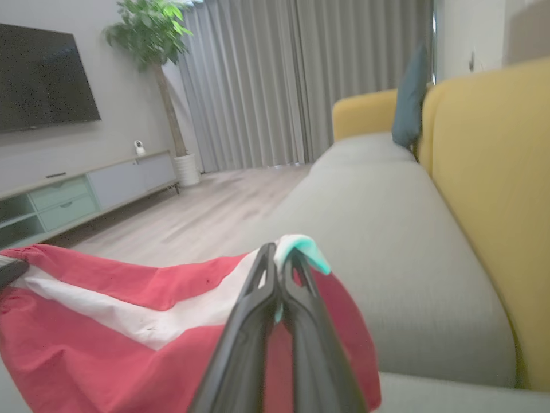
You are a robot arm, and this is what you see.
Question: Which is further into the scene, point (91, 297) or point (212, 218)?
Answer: point (212, 218)

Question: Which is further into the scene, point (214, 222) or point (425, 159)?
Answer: point (214, 222)

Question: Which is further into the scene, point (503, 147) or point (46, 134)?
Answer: point (46, 134)

